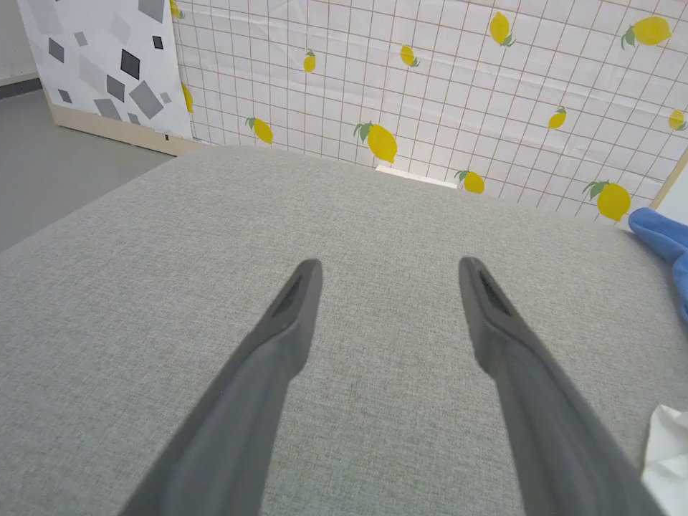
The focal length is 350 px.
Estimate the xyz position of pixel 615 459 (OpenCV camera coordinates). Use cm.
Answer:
(4.3, 3.2, 5.1)

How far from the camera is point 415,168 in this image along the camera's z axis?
2.899 ft

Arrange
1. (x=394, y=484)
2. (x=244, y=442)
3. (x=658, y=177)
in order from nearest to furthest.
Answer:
(x=244, y=442)
(x=394, y=484)
(x=658, y=177)

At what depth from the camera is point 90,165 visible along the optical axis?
104.7cm

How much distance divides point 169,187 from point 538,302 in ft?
1.103

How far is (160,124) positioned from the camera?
106.1 cm

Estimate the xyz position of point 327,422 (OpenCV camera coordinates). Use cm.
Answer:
(-0.8, 7.8, 17.0)

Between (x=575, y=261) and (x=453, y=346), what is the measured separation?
0.538ft

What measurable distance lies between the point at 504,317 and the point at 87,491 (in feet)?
0.583

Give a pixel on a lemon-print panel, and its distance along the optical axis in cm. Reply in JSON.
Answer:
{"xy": [423, 72], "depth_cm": 74.9}

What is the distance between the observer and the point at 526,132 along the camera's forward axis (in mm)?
748

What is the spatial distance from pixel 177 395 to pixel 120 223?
0.176 m

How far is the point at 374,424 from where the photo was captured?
0.170m

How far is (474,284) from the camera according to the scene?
0.091 m

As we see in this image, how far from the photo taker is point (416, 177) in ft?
2.910

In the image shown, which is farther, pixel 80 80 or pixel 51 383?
pixel 80 80

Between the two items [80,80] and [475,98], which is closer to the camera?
[475,98]

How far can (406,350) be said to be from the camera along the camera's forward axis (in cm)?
20.2
